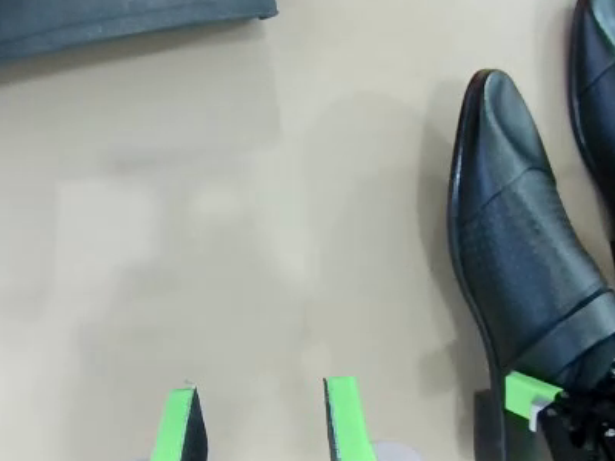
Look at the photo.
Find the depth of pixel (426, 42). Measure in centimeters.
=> 37.0 centimeters or so.
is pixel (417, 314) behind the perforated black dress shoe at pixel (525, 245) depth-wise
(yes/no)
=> yes
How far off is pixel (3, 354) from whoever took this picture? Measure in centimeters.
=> 31.0 centimeters or so.
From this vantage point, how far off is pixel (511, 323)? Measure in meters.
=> The depth is 0.308 meters.
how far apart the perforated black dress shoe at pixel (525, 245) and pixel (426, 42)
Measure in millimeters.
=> They're about 158 millimeters apart.
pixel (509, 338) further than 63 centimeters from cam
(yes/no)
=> no
